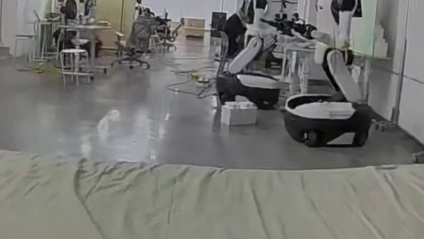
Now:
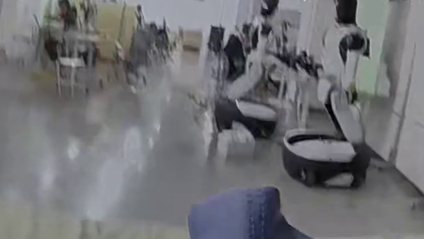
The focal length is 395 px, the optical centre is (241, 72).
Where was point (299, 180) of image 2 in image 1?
[302, 142]
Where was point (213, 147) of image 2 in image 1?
[217, 118]
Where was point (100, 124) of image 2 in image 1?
[107, 107]
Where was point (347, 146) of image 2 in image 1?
[347, 106]
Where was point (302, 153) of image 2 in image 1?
[302, 113]
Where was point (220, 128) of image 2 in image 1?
[223, 101]
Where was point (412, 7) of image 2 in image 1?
out of view
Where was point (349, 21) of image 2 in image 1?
out of view
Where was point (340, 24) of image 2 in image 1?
out of view
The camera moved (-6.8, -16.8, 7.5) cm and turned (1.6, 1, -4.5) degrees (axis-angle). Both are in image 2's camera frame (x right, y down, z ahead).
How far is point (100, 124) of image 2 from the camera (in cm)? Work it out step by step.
Same point in image 1: (107, 107)
Lens distortion: too large to triangulate
Estimated depth ~ 397.6 cm
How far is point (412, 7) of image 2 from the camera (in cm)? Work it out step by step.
Same point in image 1: out of view, so can't triangulate
Estimated depth ~ 380.8 cm
